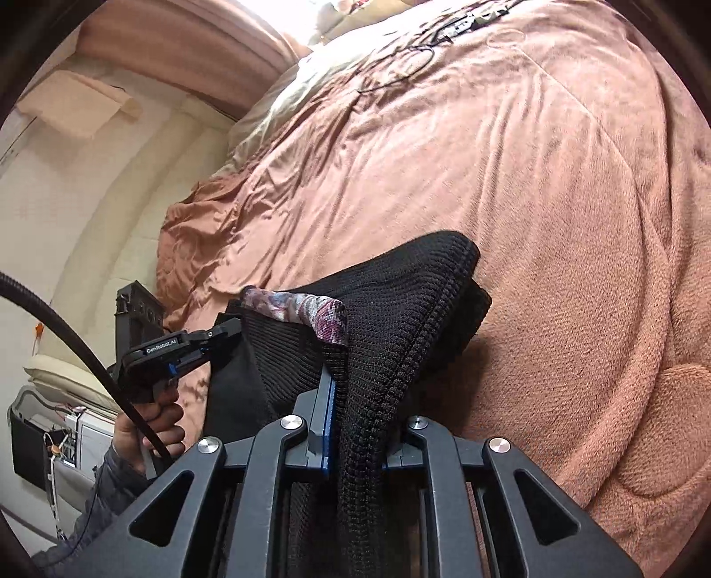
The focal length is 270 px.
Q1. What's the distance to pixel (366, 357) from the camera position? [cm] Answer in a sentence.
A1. From the viewpoint of this photo, pixel (366, 357) is 9.4 centimetres away.

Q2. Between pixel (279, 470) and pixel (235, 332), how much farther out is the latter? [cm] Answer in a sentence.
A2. Relative to pixel (279, 470), pixel (235, 332) is further back by 16.8 centimetres.

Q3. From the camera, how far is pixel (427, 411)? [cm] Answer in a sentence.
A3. Relative to the camera, pixel (427, 411) sits at a depth of 12.7 centimetres.

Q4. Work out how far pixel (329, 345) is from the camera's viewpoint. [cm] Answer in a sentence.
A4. Pixel (329, 345) appears at a camera distance of 10.5 centimetres.

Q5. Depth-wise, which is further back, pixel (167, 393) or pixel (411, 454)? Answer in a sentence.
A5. Depth comparison of pixel (167, 393) and pixel (411, 454): the farther is pixel (167, 393).

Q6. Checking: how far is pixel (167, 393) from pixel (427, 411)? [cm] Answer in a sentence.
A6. The distance from pixel (167, 393) to pixel (427, 411) is 22.8 centimetres.

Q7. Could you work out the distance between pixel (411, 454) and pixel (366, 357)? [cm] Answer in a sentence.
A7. A string stretched from pixel (411, 454) to pixel (366, 357) would measure 3.6 centimetres.

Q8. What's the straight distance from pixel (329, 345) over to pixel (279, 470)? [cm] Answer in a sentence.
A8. Going straight from pixel (329, 345) to pixel (279, 470) covers 5.3 centimetres.

